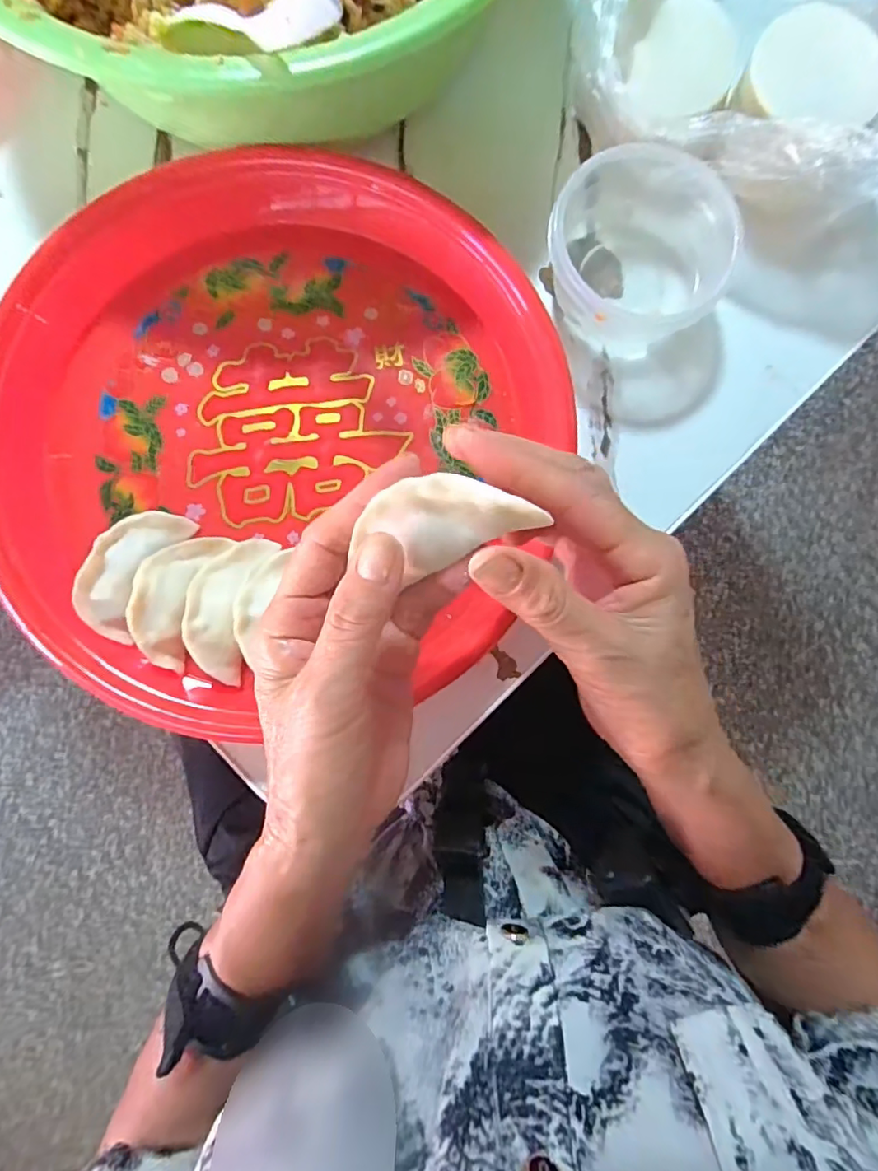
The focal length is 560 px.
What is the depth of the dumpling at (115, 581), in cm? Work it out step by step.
Edge pixels: (166, 512), (96, 633)
Physical size ≈ 7.7 cm
Size in the image = √((166 − 96)² + (633 − 512)²) = 140 px
Depth = focal length × physical size / size in the image = 560 × 7.7 / 140 = 30.8 cm
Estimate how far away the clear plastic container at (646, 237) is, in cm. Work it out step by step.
Edge pixels: (639, 143), (639, 359)
Physical size ≈ 12.3 cm
Size in the image = 359 − 143 = 216 px
Depth = focal length × physical size / size in the image = 560 × 12.3 / 216 = 31.9 cm
